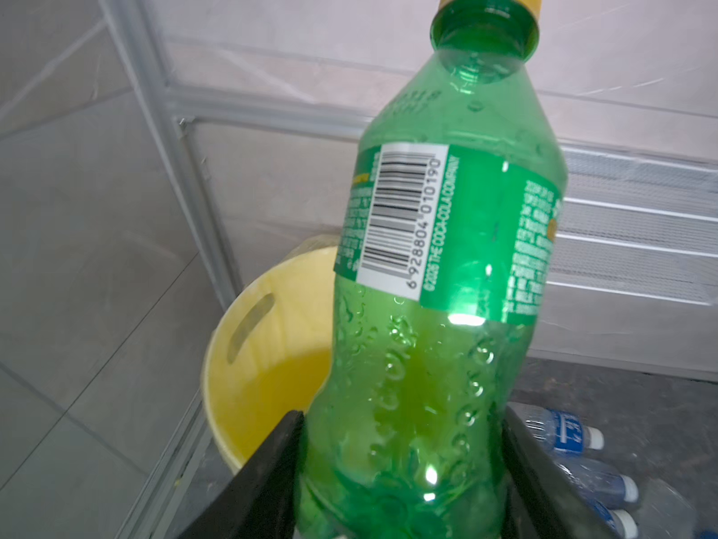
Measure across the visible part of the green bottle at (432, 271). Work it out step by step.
True size ~ 5.1 cm
Opposite edges: (337, 253), (543, 292)
Size in pixels = sqrt((543 - 337)**2 + (292 - 253)**2) = 210 px
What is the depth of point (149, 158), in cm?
40.7
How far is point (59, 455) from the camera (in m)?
0.341
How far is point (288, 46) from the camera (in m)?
0.366
